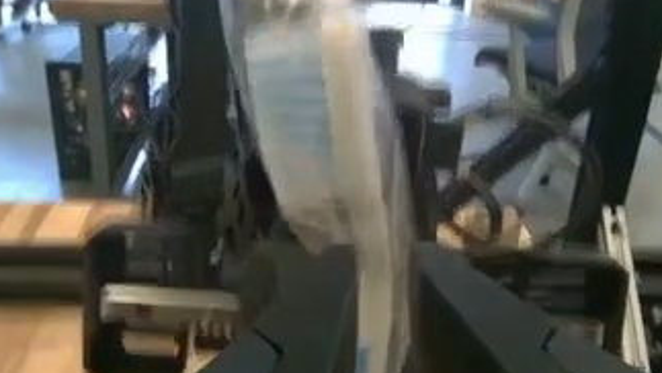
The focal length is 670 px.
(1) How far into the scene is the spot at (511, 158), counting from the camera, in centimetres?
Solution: Its depth is about 56.1 centimetres.
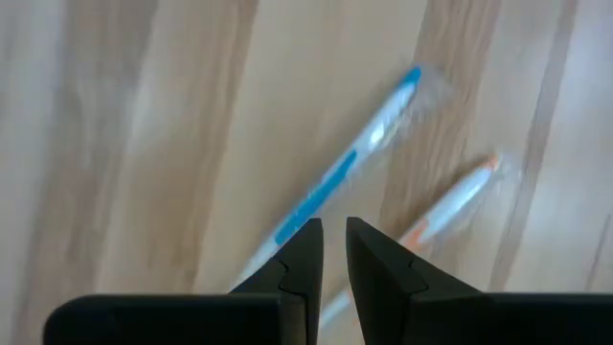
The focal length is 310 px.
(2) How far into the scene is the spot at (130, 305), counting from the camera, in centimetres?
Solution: Its depth is about 3.4 centimetres.
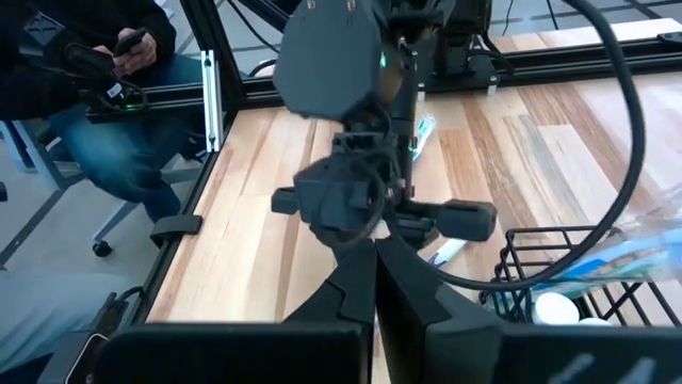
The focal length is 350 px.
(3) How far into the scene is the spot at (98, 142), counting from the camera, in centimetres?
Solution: Its depth is about 86.8 centimetres.
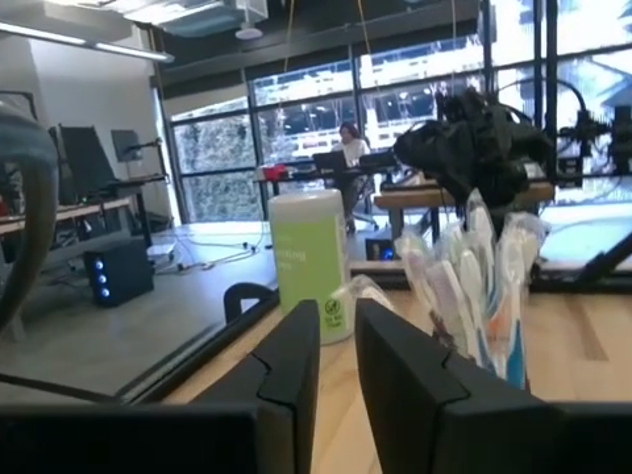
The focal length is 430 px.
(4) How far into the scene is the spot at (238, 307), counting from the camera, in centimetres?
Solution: Its depth is about 78.8 centimetres.
